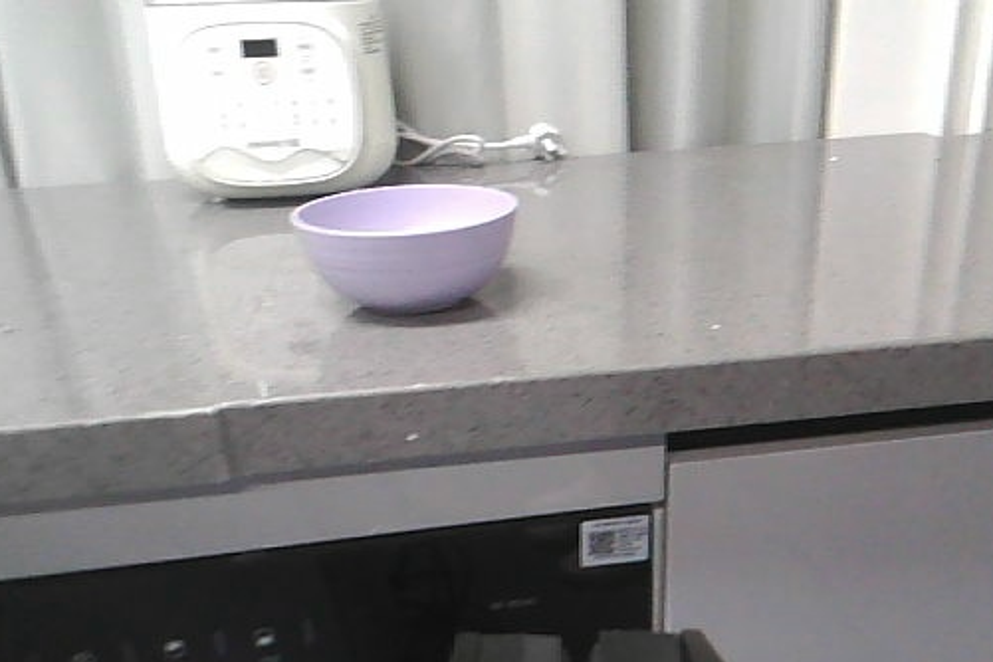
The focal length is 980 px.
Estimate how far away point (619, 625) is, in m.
0.585
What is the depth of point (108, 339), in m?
0.571
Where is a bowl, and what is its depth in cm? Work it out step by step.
Location: (405, 248)
Edges: (304, 248), (506, 248)
Span in pixels = 506 − 304 = 202 px
True span ≈ 11.6 cm
Depth = focal length × true span ÷ span in pixels = 980 × 11.6 ÷ 202 = 56.3 cm
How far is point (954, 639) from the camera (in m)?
0.627
